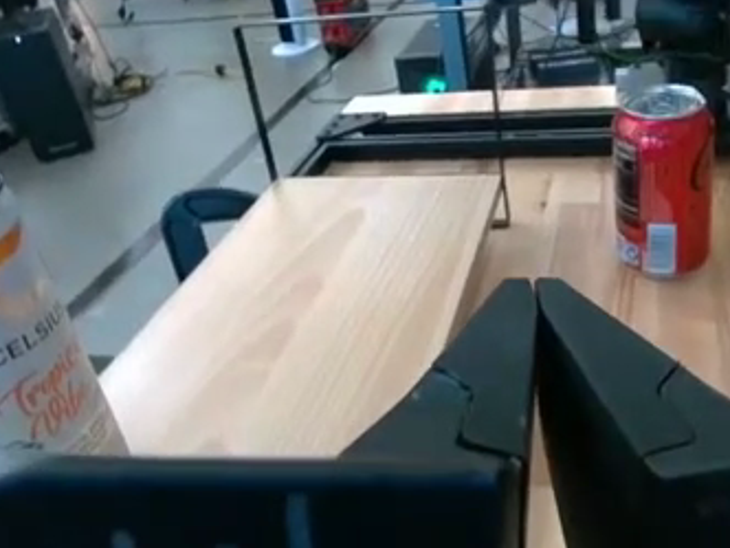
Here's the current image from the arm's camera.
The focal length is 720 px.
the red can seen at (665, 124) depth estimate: 0.442 m.
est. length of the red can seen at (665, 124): 0.129 m.
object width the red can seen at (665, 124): 0.061 m.
